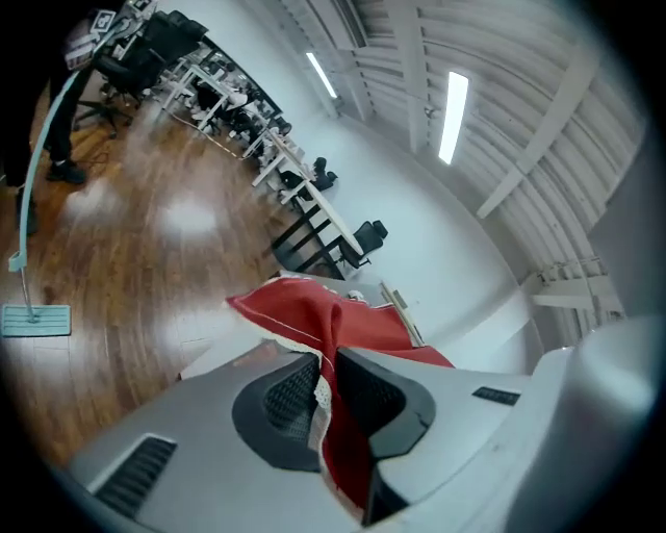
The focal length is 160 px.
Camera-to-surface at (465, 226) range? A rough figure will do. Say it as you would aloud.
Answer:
Two hundred twelve centimetres
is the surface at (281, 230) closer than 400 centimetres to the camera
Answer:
Yes
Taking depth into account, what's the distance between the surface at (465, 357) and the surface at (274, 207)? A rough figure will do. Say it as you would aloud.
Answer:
Three hundred eighty-four centimetres
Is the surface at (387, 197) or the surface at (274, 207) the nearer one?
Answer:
The surface at (274, 207)
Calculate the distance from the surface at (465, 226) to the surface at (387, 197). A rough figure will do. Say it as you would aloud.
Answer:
One hundred forty-seven centimetres
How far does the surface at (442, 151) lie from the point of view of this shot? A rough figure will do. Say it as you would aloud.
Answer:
One hundred forty-eight centimetres
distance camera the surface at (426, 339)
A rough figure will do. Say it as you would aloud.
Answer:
Two hundred twenty-five centimetres
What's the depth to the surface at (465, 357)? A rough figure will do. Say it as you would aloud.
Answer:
One hundred seventy-nine centimetres
